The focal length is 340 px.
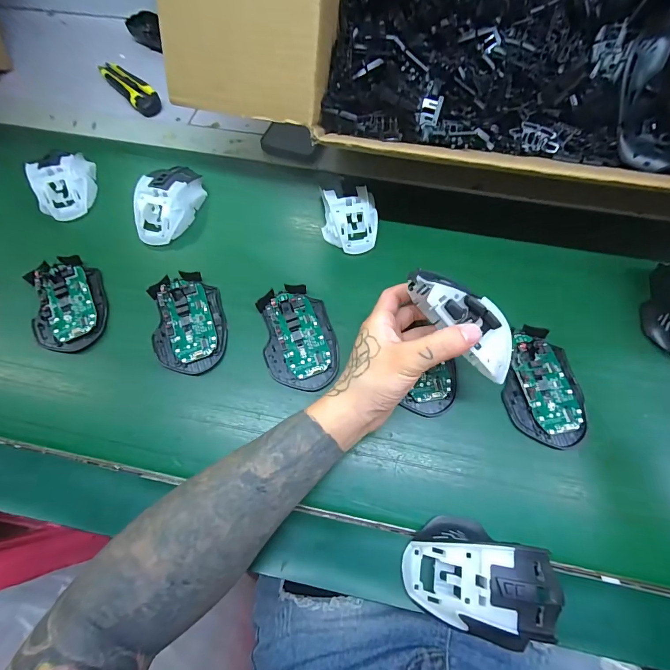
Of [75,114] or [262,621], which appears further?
[75,114]

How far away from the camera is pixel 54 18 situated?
0.616m

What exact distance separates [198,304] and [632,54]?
1.697 feet

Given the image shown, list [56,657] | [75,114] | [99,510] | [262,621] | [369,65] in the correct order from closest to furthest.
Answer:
[56,657] → [99,510] → [369,65] → [262,621] → [75,114]

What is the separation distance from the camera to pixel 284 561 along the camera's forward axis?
0.935 ft

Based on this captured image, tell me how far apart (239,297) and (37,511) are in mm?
265

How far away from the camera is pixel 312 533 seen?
296 millimetres

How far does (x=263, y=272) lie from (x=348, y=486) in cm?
25.0

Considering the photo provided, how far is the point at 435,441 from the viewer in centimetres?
32.4

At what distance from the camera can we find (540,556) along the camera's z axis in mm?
271

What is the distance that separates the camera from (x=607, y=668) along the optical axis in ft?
1.146

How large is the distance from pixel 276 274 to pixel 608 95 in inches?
16.06

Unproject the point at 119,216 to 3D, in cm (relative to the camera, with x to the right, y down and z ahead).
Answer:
(-27.2, -14.9, 43.2)

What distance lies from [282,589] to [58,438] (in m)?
0.301

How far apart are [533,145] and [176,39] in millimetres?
384

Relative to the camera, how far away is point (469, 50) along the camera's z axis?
350mm

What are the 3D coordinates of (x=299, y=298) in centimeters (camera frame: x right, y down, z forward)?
(-3.8, -4.0, 37.1)

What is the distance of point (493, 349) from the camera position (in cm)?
26.1

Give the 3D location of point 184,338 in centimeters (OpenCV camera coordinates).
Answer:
(-15.7, 0.4, 35.8)

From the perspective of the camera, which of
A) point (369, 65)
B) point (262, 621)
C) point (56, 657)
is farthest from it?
point (262, 621)

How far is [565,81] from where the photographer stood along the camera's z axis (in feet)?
1.190

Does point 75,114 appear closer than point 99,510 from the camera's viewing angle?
No
